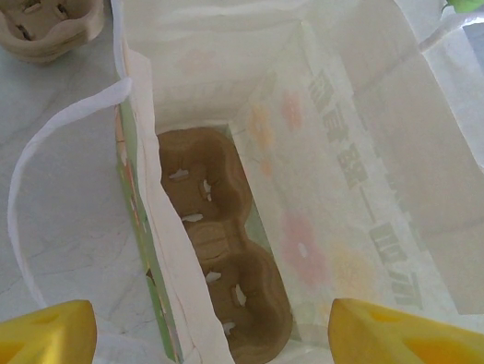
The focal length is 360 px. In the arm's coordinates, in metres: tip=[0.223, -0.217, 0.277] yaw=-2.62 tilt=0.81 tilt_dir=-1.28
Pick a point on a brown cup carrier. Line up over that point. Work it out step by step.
Brown cup carrier: pixel (205, 180)
Spot straight below the gripper: (145, 310)
Gap right in the picture: about 0.052 m
Gap up in the picture: about 0.122 m
Picture right, in the arm's axes = (cos(yaw), sin(yaw)) = (cos(-2.62), sin(-2.62)) = (-0.867, -0.498)
Picture up, in the arm's axes = (-sin(yaw), cos(yaw)) = (0.498, -0.867)
Move = gap right * picture right + gap up * picture up = 0.052 * (-0.867, -0.498) + 0.122 * (0.498, -0.867) = (0.016, -0.132) m
New position = tip + move = (0.223, -0.217) + (0.016, -0.132) = (0.239, -0.349) m
Distance to move = sqrt(0.016^2 + (-0.132)^2) = 0.133 m
Lined up before the move (within 0.02 m)? 0.133 >= 0.02, so no
